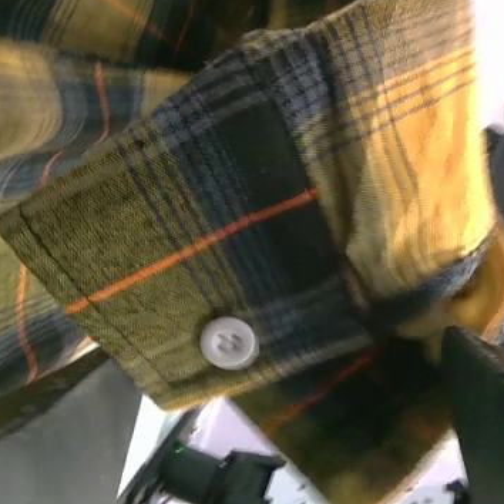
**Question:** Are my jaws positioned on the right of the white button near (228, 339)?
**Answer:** yes

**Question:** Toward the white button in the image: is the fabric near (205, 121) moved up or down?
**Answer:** down

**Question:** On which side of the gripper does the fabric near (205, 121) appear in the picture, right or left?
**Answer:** left

